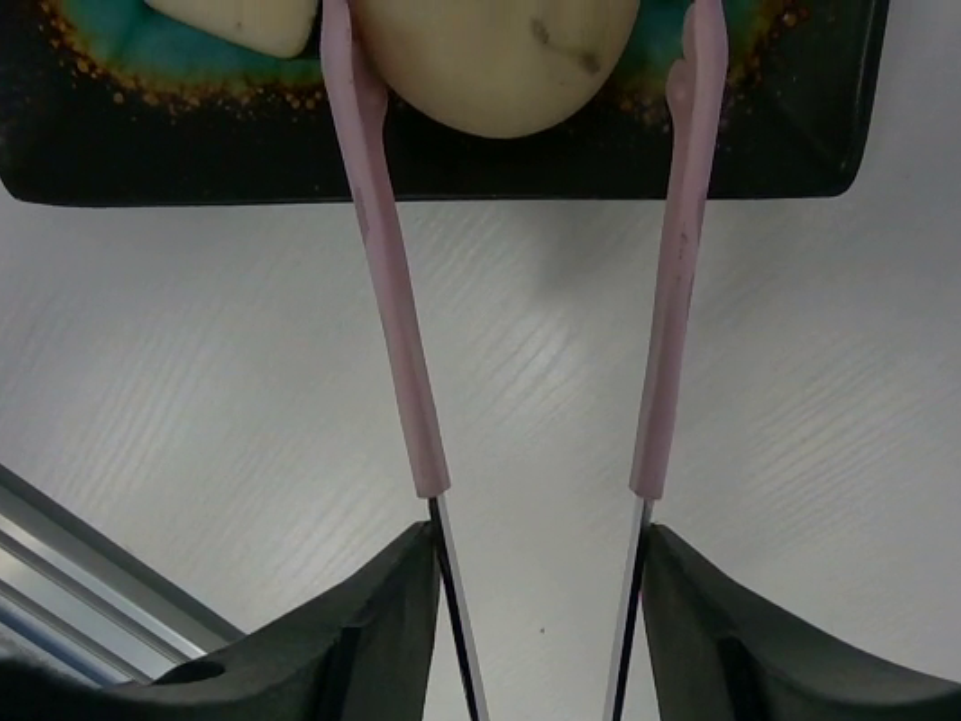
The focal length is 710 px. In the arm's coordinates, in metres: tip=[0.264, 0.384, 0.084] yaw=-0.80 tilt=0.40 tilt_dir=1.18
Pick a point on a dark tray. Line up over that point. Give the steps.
Dark tray: at (103, 103)
Going straight down, the gripper lands at: (580, 390)
Error right in the picture ≈ -0.115 m
Error up in the picture ≈ 0.080 m
Picture right, in the arm's axes = (cos(yaw), sin(yaw)) = (cos(-0.80), sin(-0.80)) = (0.697, -0.717)
Picture up, in the arm's axes = (-sin(yaw), cos(yaw)) = (0.717, 0.697)
Move = error right · picture right + error up · picture up = -0.115 · (0.697, -0.717) + 0.080 · (0.717, 0.697) = (-0.023, 0.138) m
Goal = tip + move = (0.264, 0.384) + (-0.023, 0.138) = (0.241, 0.522) m
Distance to move = √((-0.023)² + 0.138²) = 0.140 m
Lined up already (within 0.02 m)? 0.140 ≥ 0.02, so no
